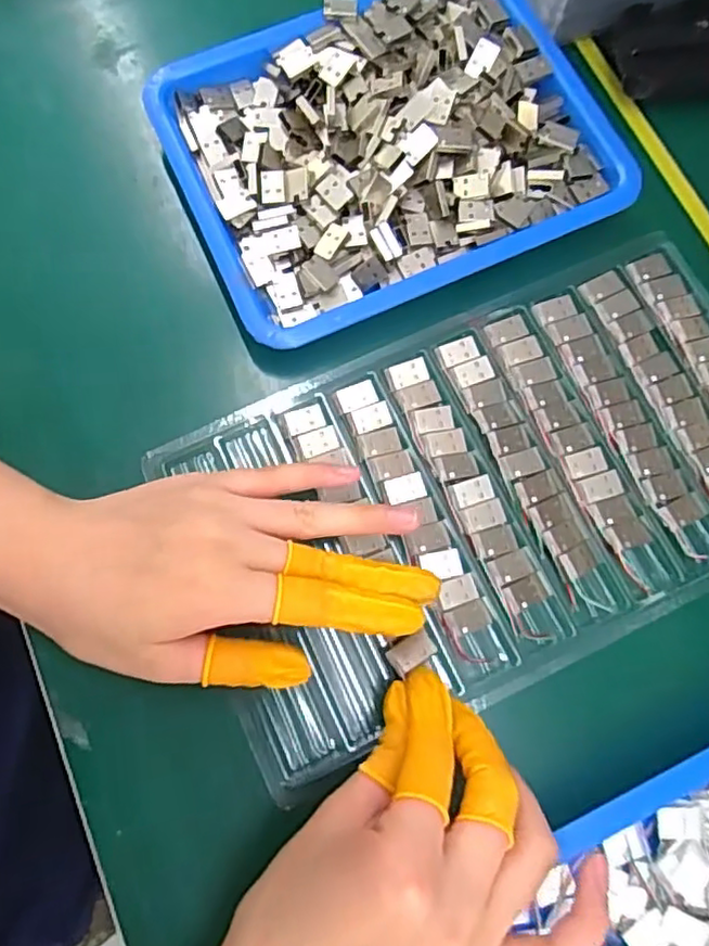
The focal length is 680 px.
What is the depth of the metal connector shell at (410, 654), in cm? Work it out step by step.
Endpoints: (389, 665), (432, 640)
Real size ~ 2.1 cm
Apparent size = sqrt((432 - 389)**2 + (665 - 640)**2) = 50 px
Depth = focal length * real size / apparent size = 680 * 2.1 / 50 = 28.6 cm
